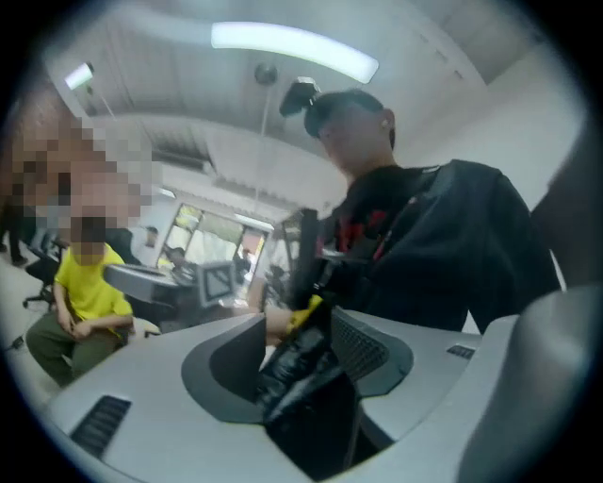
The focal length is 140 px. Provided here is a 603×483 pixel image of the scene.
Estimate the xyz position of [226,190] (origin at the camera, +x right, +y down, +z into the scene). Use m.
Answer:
(-1.708, -1.137, 2.938)

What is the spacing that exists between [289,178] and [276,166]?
34.4 cm

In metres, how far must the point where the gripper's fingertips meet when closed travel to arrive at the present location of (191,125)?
2.83

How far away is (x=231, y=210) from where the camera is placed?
14.490 ft

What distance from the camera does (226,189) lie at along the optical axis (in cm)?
294.0

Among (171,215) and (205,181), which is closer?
(205,181)

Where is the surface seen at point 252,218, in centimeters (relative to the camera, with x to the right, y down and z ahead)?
(-139.0, -60.3, 386.1)

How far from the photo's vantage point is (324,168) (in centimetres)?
201.4

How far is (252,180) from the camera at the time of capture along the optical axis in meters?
2.72

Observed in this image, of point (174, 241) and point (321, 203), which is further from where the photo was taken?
point (174, 241)

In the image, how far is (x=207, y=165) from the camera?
2.15m

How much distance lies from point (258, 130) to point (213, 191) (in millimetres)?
2912

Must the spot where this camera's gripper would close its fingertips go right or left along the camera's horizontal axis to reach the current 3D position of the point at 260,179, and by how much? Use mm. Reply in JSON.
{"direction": "left", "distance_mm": 819}

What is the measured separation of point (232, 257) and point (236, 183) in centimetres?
262.0

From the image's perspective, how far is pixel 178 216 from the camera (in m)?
4.12

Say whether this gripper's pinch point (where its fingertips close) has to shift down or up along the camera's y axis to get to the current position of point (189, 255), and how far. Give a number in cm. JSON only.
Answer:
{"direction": "down", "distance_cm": 47.3}

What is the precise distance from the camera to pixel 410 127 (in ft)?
3.59

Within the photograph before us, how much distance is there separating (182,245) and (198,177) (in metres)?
3.00

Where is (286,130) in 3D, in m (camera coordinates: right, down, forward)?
(-0.179, -1.352, 1.504)

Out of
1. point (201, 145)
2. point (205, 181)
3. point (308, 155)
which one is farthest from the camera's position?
point (205, 181)

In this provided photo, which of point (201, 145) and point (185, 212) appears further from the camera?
point (185, 212)

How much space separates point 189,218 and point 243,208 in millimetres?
2087

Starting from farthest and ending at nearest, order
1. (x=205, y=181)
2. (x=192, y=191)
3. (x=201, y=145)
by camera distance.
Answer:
(x=192, y=191) → (x=205, y=181) → (x=201, y=145)

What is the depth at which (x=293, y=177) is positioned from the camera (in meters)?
2.40

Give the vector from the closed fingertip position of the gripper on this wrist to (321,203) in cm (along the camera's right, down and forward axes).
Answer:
(43.2, -84.2, 288.8)

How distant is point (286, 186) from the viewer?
269.7 centimetres

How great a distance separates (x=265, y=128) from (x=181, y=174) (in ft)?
7.46
